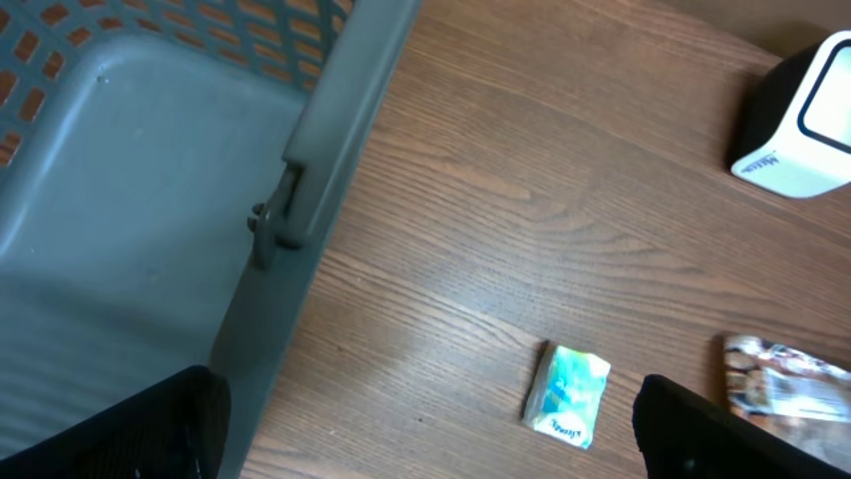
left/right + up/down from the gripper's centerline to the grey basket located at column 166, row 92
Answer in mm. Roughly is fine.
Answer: 230 mm to the left and 24 mm up, then it's aligned.
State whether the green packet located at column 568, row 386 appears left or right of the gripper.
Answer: Right, that's it.
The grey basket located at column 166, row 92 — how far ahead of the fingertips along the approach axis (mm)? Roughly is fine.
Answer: 326 mm more.
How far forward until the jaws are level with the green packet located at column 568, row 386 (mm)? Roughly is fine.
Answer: 193 mm ahead.
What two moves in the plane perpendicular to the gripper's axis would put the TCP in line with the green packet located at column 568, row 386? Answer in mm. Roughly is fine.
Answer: The sideways and vertical offset from the gripper's axis to the green packet located at column 568, row 386 is 116 mm to the right and 189 mm down.
